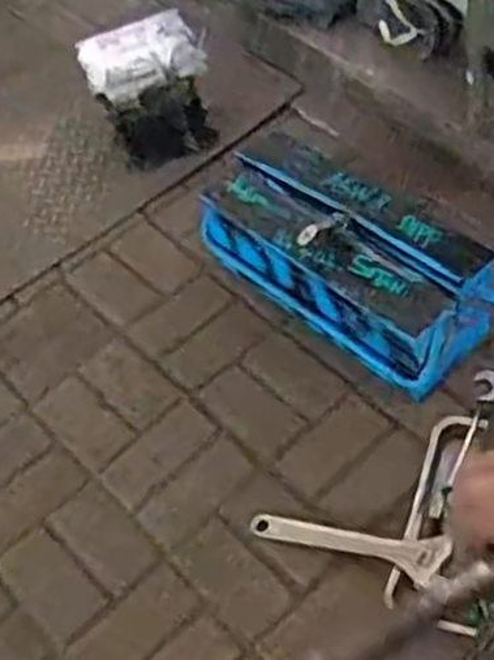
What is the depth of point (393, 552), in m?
1.396
